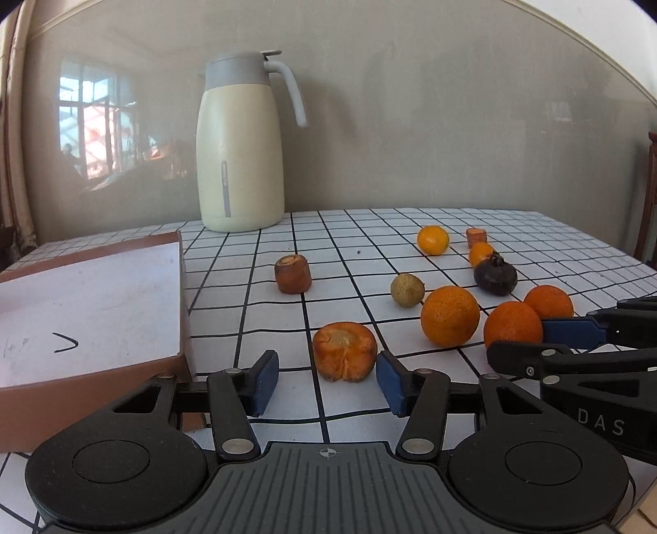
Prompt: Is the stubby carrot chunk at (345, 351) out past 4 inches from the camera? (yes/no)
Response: yes

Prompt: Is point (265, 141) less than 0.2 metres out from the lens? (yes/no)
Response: no

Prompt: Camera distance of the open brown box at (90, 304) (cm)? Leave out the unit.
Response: 22.9

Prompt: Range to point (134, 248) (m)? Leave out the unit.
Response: 0.265

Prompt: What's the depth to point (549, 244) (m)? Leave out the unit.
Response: 0.380

